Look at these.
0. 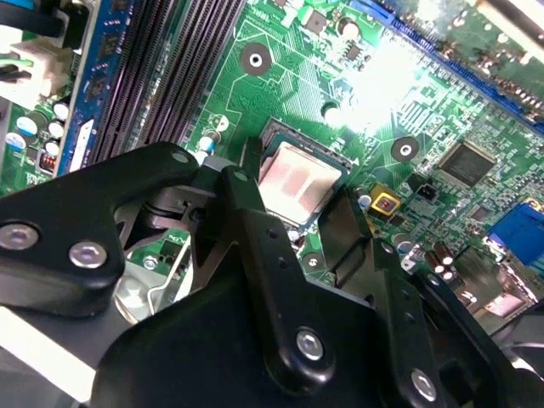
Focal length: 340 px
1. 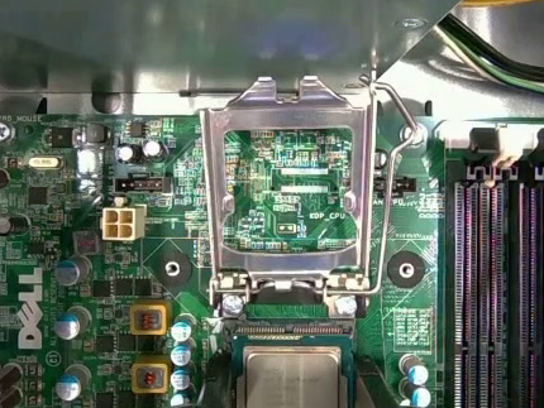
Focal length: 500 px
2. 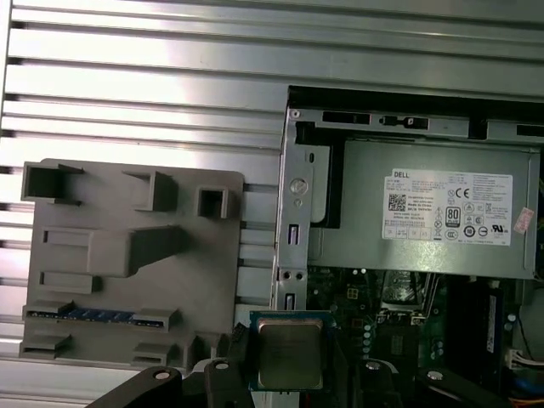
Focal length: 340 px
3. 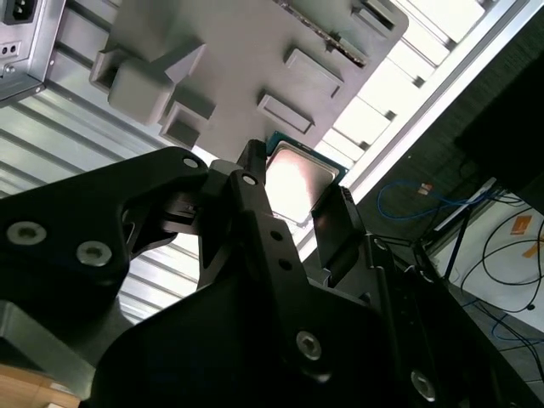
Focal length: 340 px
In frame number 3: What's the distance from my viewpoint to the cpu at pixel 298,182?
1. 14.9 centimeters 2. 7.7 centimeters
1
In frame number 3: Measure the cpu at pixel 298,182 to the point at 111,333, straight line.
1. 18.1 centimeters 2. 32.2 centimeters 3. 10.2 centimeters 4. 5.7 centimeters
3
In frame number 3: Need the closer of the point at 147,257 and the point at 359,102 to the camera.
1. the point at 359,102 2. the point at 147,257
1
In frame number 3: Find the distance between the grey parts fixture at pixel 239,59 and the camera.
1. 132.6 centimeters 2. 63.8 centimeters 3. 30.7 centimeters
3
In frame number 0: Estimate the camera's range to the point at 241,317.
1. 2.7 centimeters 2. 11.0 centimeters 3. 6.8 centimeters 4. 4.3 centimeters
3
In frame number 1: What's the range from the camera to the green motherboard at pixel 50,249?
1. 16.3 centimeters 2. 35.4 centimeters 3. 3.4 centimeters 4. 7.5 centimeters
1
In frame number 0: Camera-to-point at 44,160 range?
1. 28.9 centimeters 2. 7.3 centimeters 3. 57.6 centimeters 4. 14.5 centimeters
4
